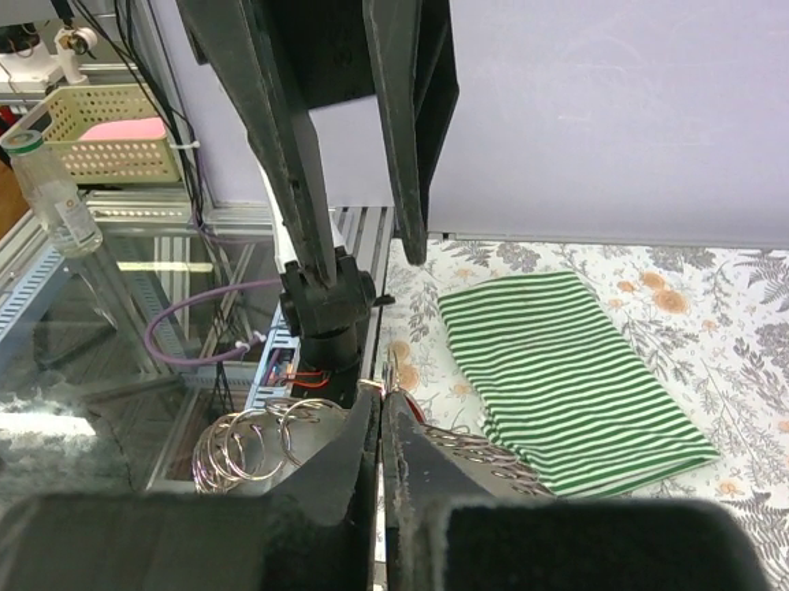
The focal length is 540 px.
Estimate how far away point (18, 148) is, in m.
0.647
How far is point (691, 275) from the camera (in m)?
0.695
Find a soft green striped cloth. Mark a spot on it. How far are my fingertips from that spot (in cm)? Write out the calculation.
Where the fingertips would meet: at (383, 401), depth ≈ 14.9 cm
Soft green striped cloth: at (570, 397), depth ≈ 55.8 cm
Forward = object depth − fingertip depth = 55.8 − 14.9 = 40.9 cm
Right of the fingertips ≈ 19.3 cm
Down from the fingertips ≈ 4.7 cm
Total distance = √(forward² + right² + down²) = √(40.9² + 19.3² + 4.7²) = 45.5 cm
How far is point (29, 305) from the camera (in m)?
0.699
